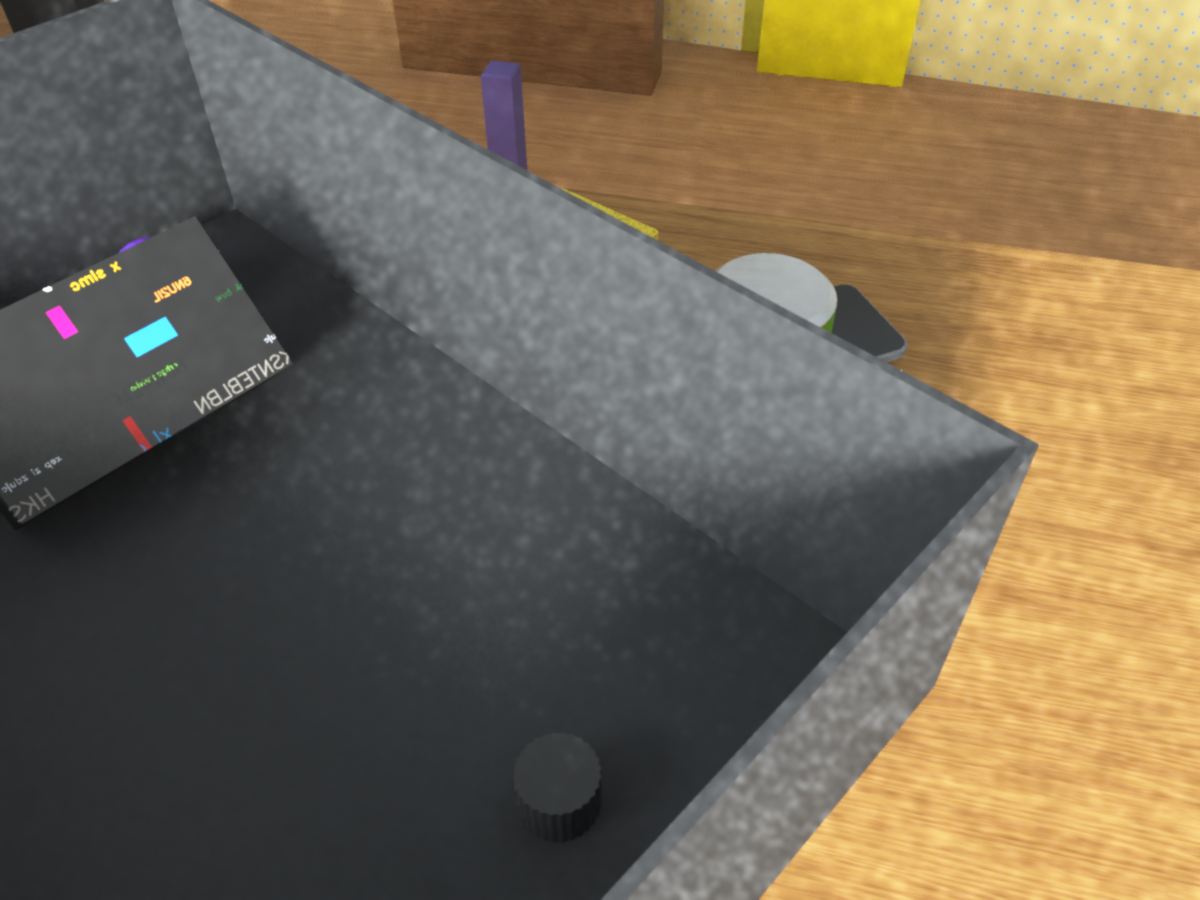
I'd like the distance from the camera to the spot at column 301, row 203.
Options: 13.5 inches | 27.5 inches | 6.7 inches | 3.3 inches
27.5 inches
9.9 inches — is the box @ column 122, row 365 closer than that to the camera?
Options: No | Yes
No
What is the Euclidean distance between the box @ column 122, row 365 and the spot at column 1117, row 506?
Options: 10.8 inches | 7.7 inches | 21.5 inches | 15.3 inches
21.5 inches
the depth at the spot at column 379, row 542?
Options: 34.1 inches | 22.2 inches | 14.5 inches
22.2 inches
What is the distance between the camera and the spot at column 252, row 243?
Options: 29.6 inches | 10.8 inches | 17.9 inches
29.6 inches
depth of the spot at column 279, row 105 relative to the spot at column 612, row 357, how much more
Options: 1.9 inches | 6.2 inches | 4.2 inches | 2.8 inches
4.2 inches
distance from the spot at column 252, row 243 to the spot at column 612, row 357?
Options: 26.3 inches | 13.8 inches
13.8 inches
